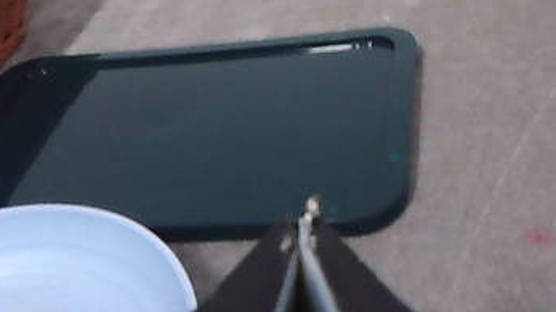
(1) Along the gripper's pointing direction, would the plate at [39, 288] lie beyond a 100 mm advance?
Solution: Yes.
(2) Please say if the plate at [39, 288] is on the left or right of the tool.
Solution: left
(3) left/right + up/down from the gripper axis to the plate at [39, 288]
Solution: Left 111 mm / down 115 mm.
